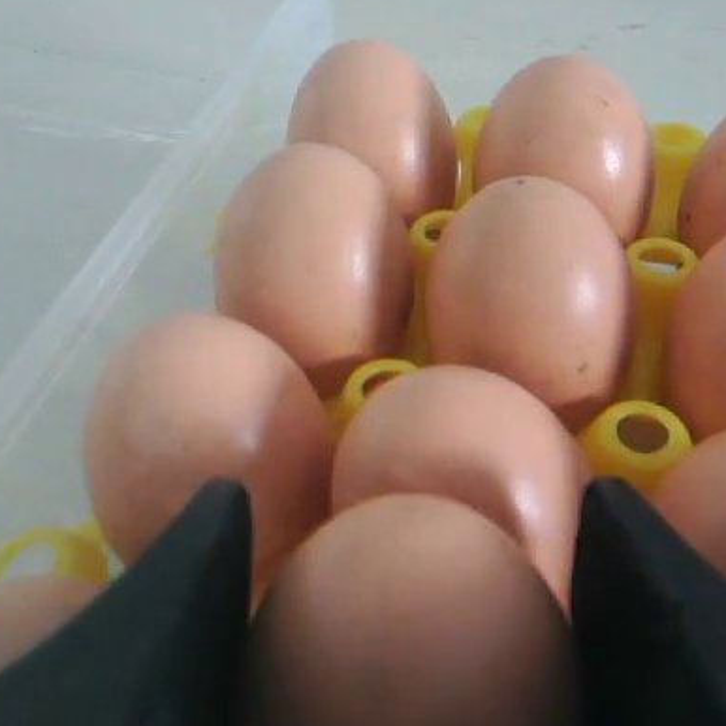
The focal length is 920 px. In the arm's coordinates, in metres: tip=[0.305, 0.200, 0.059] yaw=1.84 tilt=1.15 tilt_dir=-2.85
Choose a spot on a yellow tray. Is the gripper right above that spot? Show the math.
Yellow tray: at (644, 437)
Where the gripper would land: (417, 544)
Error right in the image: about 0.042 m
Error up in the image: about 0.041 m
Image right, in the arm's axes = (cos(yaw), sin(yaw)) = (cos(1.84), sin(1.84)) = (-0.266, 0.964)
Image up, in the arm's axes = (-sin(yaw), cos(yaw)) = (-0.964, -0.266)
Move = error right * image right + error up * image up = 0.042 * (-0.266, 0.964) + 0.041 * (-0.964, -0.266) = (-0.051, 0.030) m
Target = tip + move = (0.305, 0.200) + (-0.051, 0.030) = (0.254, 0.230) m
Length of the move = sqrt((-0.051)^2 + 0.030^2) = 0.059 m
Lined up (within 0.02 m)? 0.059 >= 0.02, so no
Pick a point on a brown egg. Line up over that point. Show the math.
Brown egg: at (409, 659)
Where the gripper would land: (417, 544)
Error right in the image: about 0.000 m
Error up in the image: about -0.023 m
Image right, in the arm's axes = (cos(yaw), sin(yaw)) = (cos(1.84), sin(1.84)) = (-0.266, 0.964)
Image up, in the arm's axes = (-sin(yaw), cos(yaw)) = (-0.964, -0.266)
Move = error right * image right + error up * image up = 0.000 * (-0.266, 0.964) + (-0.023) * (-0.964, -0.266) = (0.022, 0.006) m
Target = tip + move = (0.305, 0.200) + (0.022, 0.006) = (0.327, 0.206) m
Length of the move = sqrt(0.022^2 + 0.006^2) = 0.023 m
Lined up before the move (within 0.02 m)? 0.023 >= 0.02, so no
